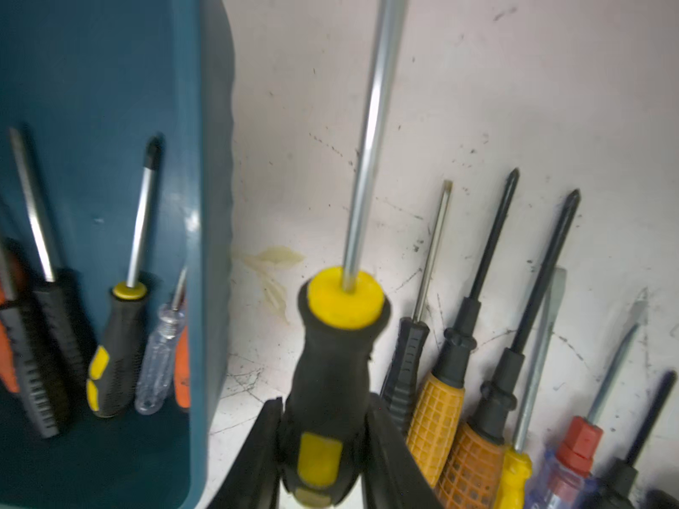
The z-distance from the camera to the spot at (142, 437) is 15.0 centimeters.
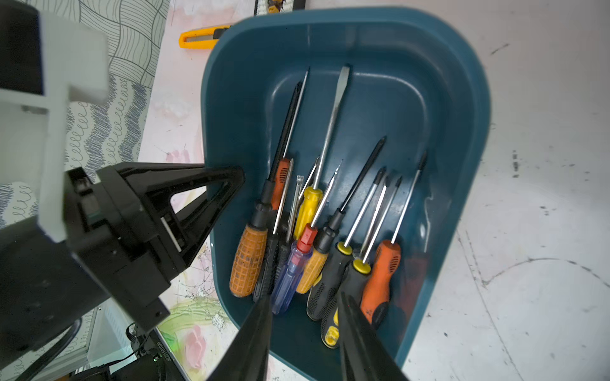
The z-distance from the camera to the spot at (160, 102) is 43.6 centimeters.
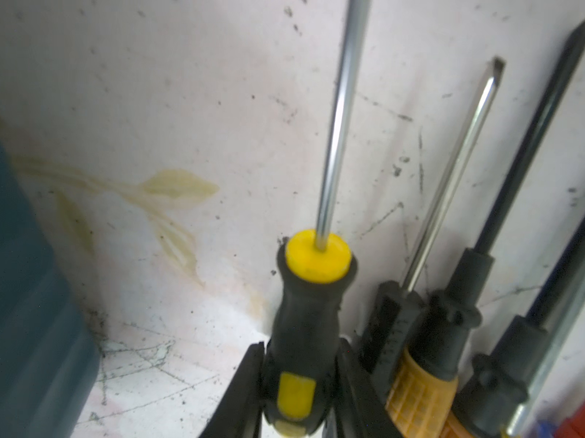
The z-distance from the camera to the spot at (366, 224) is 8.9 centimeters.
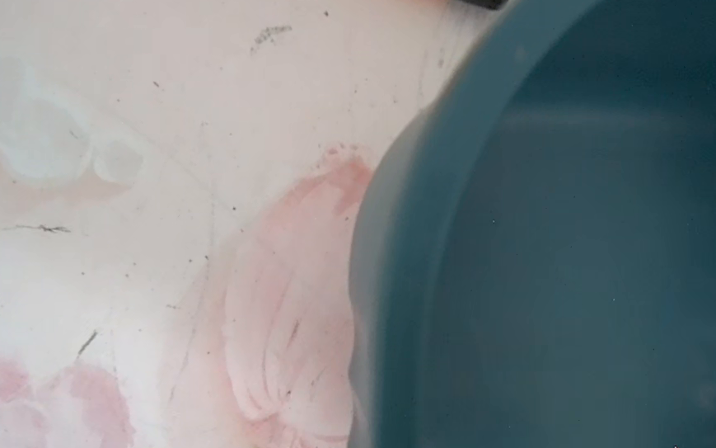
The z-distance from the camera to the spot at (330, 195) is 20.1 centimeters.
